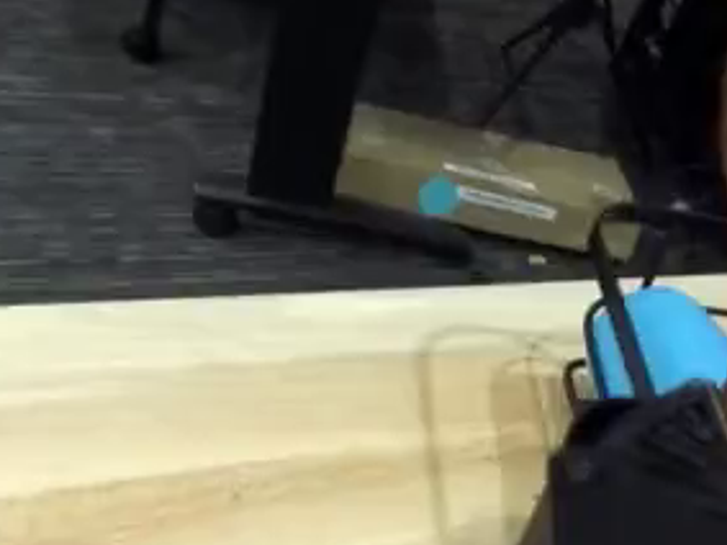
Q: What's the depth to the spot at pixel x=597, y=124, in cm? A rough figure will do.
A: About 235 cm
Q: For the log: distance between the spot at pixel x=445, y=227 and the spot at pixel x=21, y=168, in cm? A rough figure will do.
A: About 76 cm
Q: Tell me whether the spot at pixel x=664, y=338 is closer to the camera than the spot at pixel x=168, y=160. Return a boolean.
A: True
Q: The spot at pixel x=664, y=338 to the spot at pixel x=561, y=276, how far, in cm? A rough figure will do.
A: About 158 cm
Q: Looking at this photo, what's the depth of the spot at pixel x=381, y=188, in cm? A rough figure will do.
A: About 186 cm
Q: How far do you reckon the spot at pixel x=381, y=188 is from the spot at pixel x=168, y=160, in cm? A rough figure will do.
A: About 41 cm
Q: what depth is the spot at pixel x=21, y=168 at
[cm] A rough figure will do.
A: About 180 cm
Q: What distance is the spot at pixel x=445, y=227 from the camera at, in cm? A rough figure will do.
A: About 185 cm
